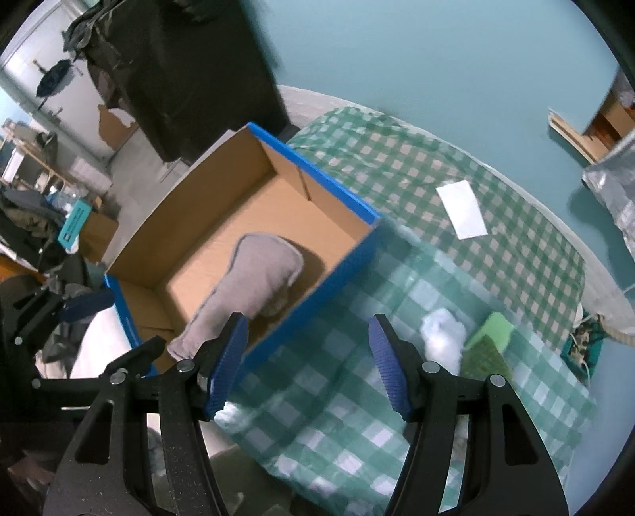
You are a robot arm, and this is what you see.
Is distance camera to the green sponge at pixel x=494, y=329 smaller than 20 cm? no
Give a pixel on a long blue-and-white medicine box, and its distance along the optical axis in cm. can't see any long blue-and-white medicine box
What distance is the spot at pixel x=416, y=78 from the camera at? (in cm) about 51.6 cm
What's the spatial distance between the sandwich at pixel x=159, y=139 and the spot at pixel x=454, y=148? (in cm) sandwich not found
